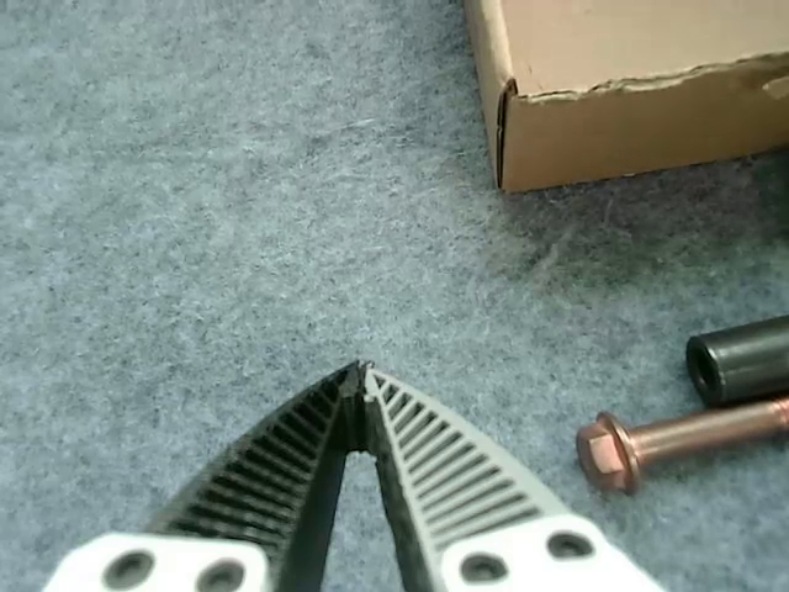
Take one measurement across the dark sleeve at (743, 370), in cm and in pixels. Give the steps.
Actual size ≈ 1.8 cm
Edge pixels: (734, 327), (751, 401)
Apparent size = √((751 - 734)² + (401 - 327)²) = 76 px
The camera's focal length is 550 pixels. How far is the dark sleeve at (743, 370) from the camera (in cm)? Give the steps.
Distance = focal length · actual size / apparent size = 550 · 1.8 / 76 = 13.0 cm
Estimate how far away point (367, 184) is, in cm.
18.7
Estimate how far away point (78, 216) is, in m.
0.206
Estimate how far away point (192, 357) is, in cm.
17.9
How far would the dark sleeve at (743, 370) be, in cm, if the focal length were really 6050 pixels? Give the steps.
Distance = focal length · actual size / apparent size = 6050 · 1.8 / 76 = 143.3 cm
